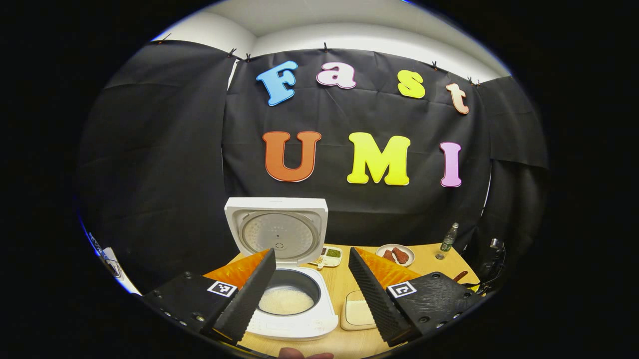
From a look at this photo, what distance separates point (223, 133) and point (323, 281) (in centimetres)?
93.1

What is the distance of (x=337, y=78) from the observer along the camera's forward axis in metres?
0.698

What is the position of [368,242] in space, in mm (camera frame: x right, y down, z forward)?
(277, 389, 803)

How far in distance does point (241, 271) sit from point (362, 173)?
0.755 m

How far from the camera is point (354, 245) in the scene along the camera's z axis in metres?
0.814

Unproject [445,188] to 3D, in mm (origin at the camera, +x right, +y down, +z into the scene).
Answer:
(710, 43, 684)

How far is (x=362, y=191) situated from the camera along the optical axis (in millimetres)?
789

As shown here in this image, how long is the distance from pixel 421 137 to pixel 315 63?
775 mm

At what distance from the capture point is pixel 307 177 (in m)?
0.810

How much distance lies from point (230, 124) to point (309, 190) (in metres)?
0.623

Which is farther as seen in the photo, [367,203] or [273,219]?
[367,203]

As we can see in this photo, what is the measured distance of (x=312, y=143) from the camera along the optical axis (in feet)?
2.569

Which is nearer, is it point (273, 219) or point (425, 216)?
point (273, 219)

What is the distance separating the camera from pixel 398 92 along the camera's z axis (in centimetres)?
66.5

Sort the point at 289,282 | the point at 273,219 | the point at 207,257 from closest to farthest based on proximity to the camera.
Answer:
the point at 273,219, the point at 289,282, the point at 207,257

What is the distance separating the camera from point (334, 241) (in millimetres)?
816

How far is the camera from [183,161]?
1.810ft

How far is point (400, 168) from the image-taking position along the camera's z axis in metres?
0.748

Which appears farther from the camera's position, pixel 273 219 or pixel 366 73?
pixel 366 73

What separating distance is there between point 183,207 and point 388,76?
1340 mm

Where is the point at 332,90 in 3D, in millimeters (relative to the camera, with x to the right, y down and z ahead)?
(75, -550, 723)

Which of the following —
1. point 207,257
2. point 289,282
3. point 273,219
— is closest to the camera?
point 273,219

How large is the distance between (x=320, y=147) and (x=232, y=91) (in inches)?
26.97
